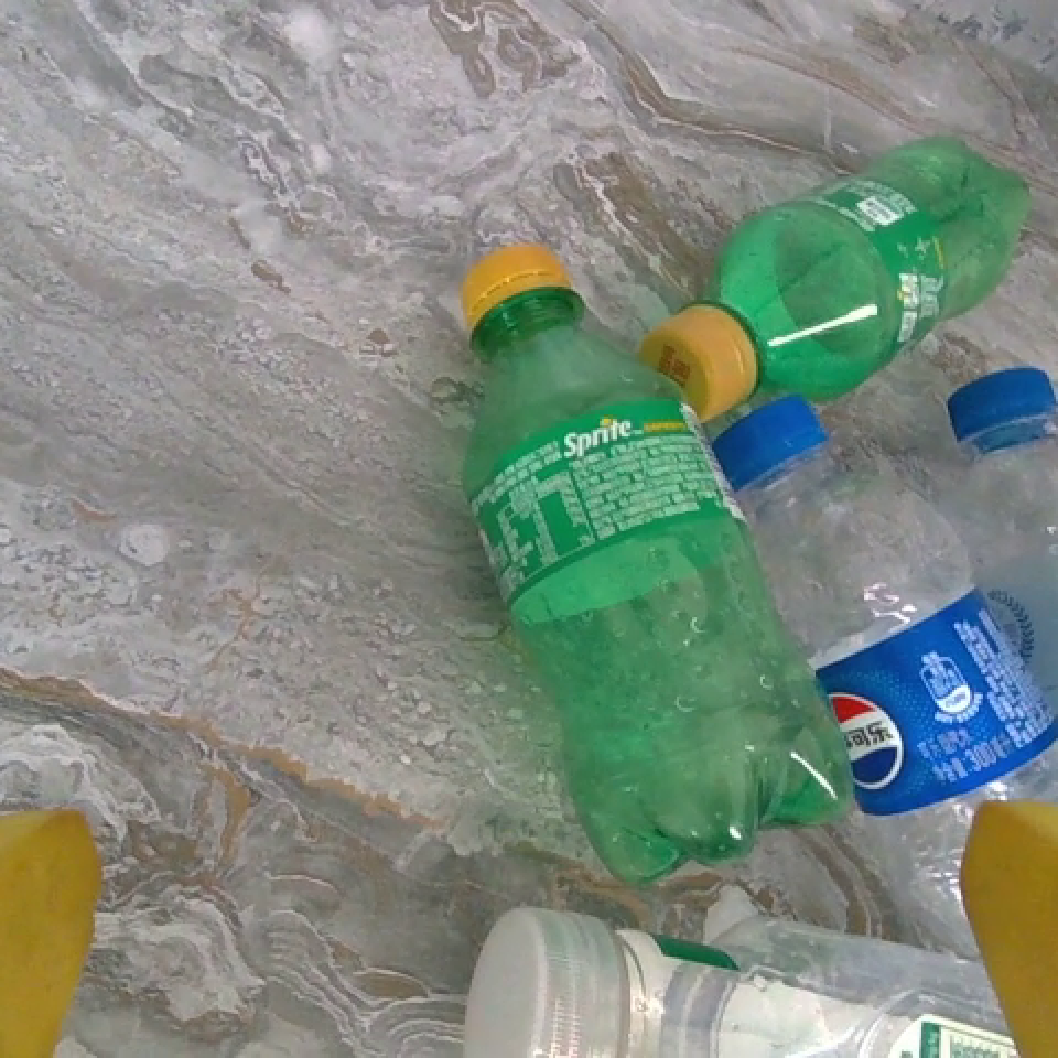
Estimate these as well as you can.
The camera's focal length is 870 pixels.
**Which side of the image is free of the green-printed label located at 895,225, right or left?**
left

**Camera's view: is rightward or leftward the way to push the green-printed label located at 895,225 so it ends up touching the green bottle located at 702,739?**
leftward

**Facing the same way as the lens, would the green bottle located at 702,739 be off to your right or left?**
right

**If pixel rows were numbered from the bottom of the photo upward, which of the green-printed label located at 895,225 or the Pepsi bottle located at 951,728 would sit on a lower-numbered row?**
the Pepsi bottle

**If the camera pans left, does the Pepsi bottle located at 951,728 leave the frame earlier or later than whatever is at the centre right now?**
earlier

